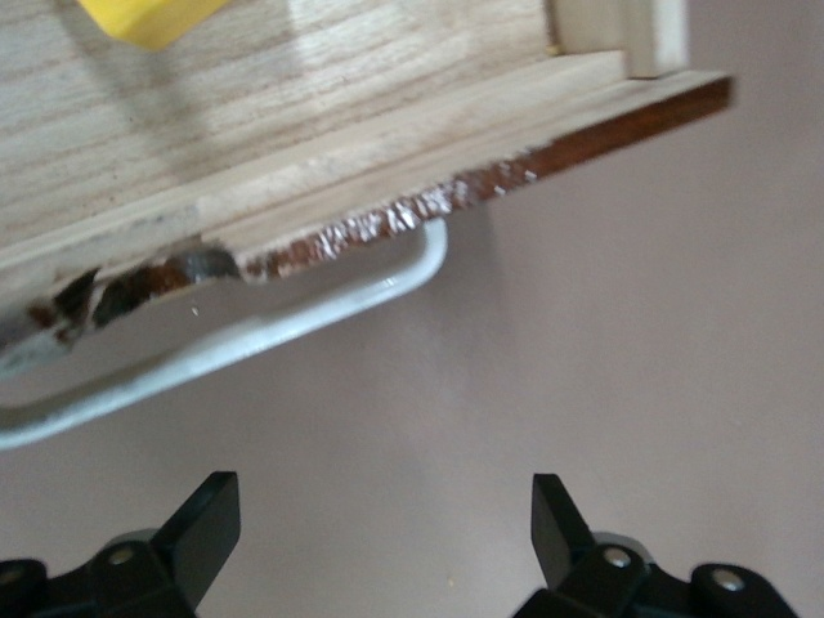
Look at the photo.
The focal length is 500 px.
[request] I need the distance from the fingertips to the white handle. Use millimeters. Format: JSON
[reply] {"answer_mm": 118}
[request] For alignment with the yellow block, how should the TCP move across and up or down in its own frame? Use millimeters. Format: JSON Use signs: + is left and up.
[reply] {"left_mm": 77, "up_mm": 157}
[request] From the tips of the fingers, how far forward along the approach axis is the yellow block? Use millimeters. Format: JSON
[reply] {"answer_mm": 11}
